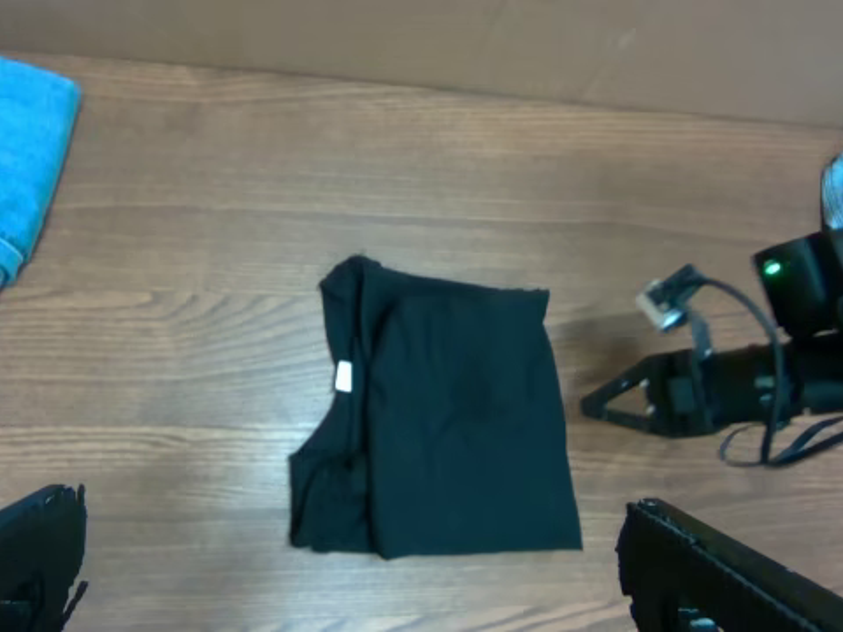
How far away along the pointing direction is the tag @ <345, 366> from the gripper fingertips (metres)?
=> approx. 0.383 m
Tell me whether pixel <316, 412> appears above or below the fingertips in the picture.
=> above
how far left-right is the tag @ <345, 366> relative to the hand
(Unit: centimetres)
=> 1.1 cm to the left
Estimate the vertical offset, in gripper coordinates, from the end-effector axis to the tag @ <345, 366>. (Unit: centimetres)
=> 20.0 cm down
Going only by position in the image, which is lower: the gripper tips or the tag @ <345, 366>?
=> the gripper tips
